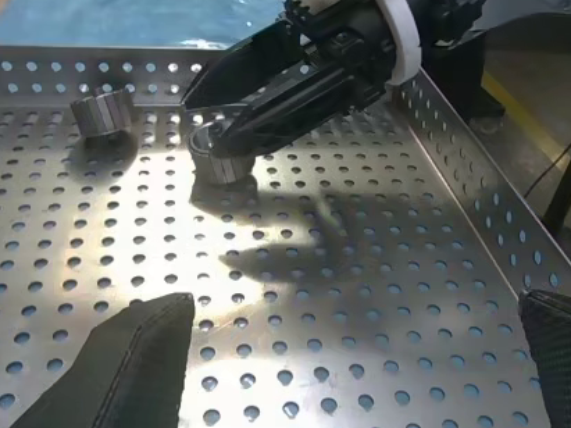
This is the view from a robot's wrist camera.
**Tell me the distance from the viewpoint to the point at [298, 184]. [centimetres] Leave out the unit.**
33

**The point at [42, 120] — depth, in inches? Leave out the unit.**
14

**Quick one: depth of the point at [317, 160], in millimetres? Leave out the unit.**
345

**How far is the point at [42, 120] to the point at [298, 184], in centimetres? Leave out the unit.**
18

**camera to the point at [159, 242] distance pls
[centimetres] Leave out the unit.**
28

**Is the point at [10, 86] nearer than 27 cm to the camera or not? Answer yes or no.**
No

